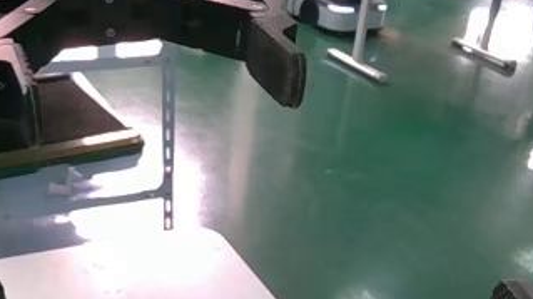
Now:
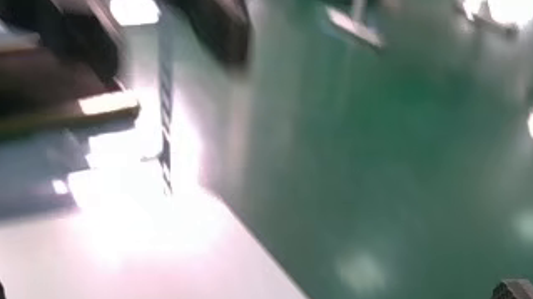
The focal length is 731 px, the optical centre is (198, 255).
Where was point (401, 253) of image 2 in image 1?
[403, 286]
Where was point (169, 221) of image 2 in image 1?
[170, 256]
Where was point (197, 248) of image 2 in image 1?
[199, 282]
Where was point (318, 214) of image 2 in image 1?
[318, 247]
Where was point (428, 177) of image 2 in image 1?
[428, 211]
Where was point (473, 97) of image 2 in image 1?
[472, 132]
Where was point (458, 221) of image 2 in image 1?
[458, 255]
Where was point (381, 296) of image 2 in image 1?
out of view
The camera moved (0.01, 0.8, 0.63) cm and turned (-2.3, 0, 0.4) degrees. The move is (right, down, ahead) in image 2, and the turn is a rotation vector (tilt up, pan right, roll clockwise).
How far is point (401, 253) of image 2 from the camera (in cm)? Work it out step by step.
Same point in image 1: (403, 286)
Lens distortion: small
With the camera's turn undone = (403, 286) rotated by (2.3, 0, -0.4) degrees = (403, 255)
Shift in x = 403 - 401 = 2 px, too small to triangulate
Estimated depth ≈ 197.7 cm
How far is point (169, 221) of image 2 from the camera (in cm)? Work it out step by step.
Same point in image 1: (170, 256)
Lens distortion: small
With the camera's turn undone = (170, 256) rotated by (2.3, 0, -0.4) degrees = (170, 227)
Shift in y = 227 - 221 = 6 px, too small to triangulate
Estimated depth ≈ 94.2 cm
